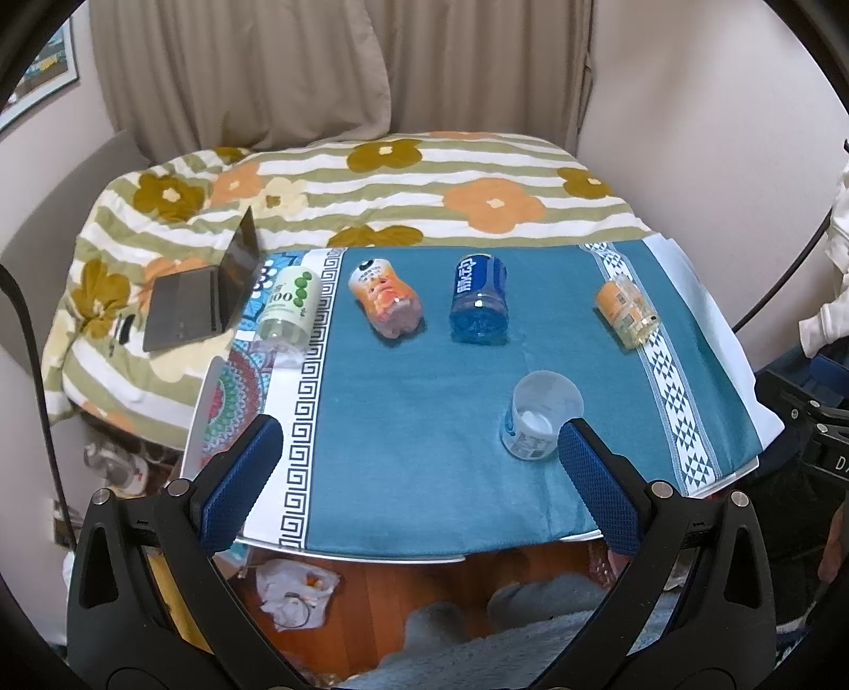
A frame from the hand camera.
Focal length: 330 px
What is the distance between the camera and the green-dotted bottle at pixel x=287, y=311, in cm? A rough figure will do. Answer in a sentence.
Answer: In this image, the depth of the green-dotted bottle at pixel x=287, y=311 is roughly 32 cm.
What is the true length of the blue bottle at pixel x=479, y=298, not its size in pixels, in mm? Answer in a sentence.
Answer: Physically, the blue bottle at pixel x=479, y=298 is about 104 mm in length.
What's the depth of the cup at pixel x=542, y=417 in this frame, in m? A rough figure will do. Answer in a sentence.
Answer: From where the picture was taken, the cup at pixel x=542, y=417 is about 0.30 m away.
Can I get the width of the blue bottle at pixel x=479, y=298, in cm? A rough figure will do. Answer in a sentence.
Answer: The real width of the blue bottle at pixel x=479, y=298 is roughly 6 cm.
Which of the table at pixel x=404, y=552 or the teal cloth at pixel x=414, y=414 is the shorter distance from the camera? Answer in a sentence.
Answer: Looking at the table at pixel x=404, y=552 and the teal cloth at pixel x=414, y=414, what sits nearer the lens is the table.
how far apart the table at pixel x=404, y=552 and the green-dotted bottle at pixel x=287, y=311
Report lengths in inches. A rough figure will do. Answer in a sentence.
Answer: The green-dotted bottle at pixel x=287, y=311 lies at a distance from the table at pixel x=404, y=552 of about 10 in.
